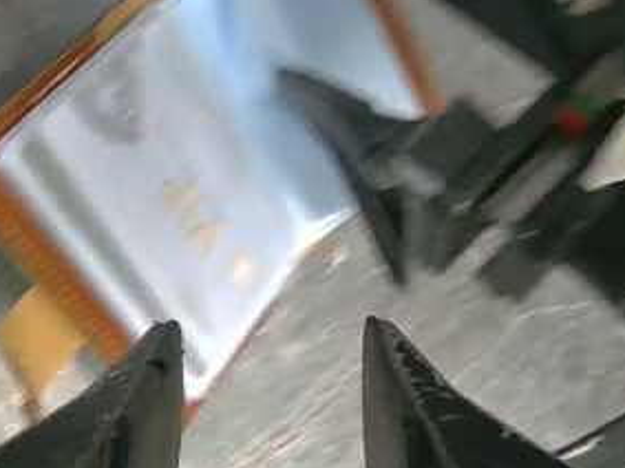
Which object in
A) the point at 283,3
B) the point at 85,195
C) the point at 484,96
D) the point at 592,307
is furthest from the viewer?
the point at 592,307

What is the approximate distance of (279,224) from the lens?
0.917 feet

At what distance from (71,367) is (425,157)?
0.14 meters

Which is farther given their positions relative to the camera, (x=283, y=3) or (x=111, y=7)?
(x=283, y=3)

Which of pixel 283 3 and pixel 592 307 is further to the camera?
pixel 592 307

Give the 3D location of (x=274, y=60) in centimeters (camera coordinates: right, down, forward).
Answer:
(-1.2, -5.5, 27.3)

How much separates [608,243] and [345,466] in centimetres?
17.0

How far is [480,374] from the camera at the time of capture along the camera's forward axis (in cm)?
37.0

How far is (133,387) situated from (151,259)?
0.14m

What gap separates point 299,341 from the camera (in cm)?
30.6

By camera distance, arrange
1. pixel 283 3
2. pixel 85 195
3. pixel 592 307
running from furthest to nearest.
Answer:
pixel 592 307
pixel 283 3
pixel 85 195

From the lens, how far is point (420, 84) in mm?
314

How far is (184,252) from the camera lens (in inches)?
10.01

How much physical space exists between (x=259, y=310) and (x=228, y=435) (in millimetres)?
49

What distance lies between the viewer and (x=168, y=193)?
0.25m

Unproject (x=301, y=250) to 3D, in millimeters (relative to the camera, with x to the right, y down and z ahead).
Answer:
(-4, 6, 293)

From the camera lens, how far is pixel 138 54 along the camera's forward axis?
24.1 cm

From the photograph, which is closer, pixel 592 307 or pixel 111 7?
pixel 111 7

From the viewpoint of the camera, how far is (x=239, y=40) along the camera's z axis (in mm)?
265

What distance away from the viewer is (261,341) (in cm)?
29.6

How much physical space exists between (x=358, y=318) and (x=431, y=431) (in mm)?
227

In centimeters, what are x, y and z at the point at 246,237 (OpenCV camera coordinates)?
(-2.1, 0.1, 27.0)
